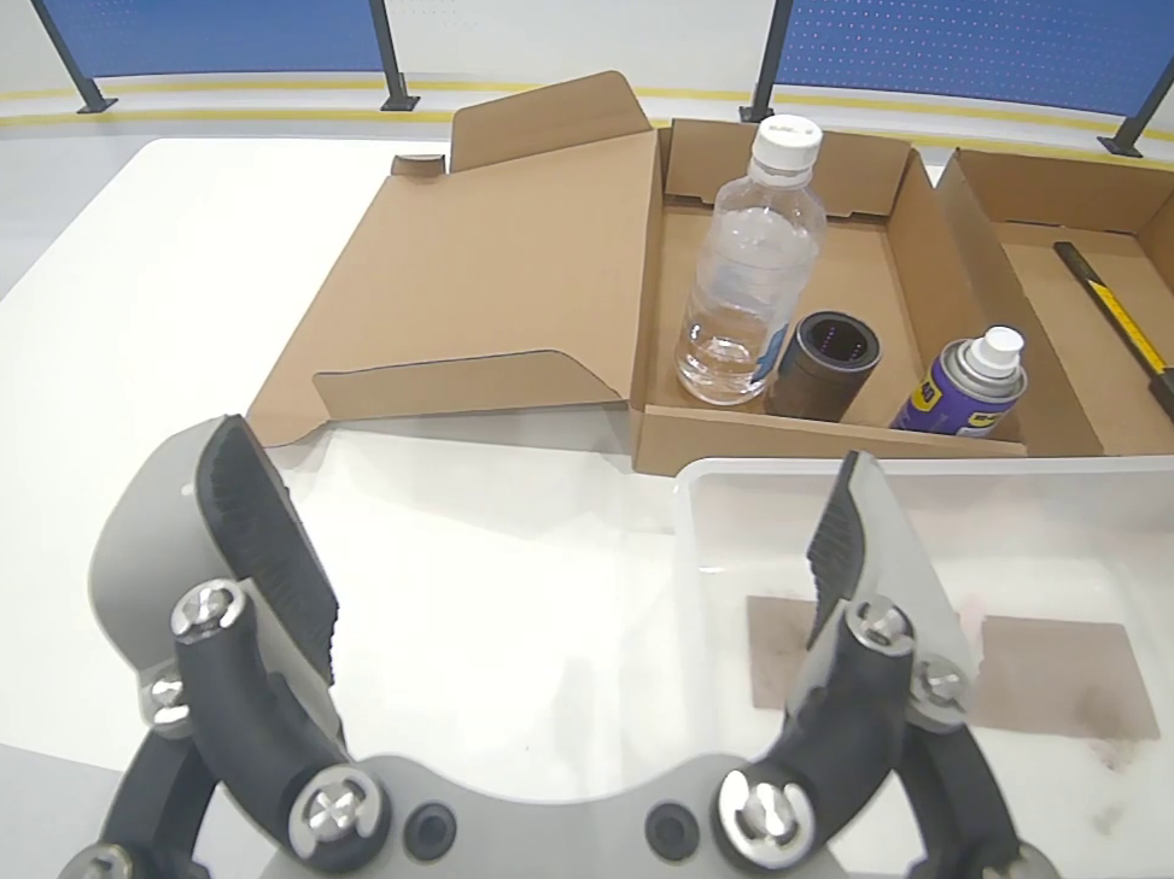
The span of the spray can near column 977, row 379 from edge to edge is 0.043 m.
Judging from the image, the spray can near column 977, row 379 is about 0.064 m long.
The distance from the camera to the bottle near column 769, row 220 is 0.291 m.
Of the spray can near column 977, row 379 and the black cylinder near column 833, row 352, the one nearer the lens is the spray can.
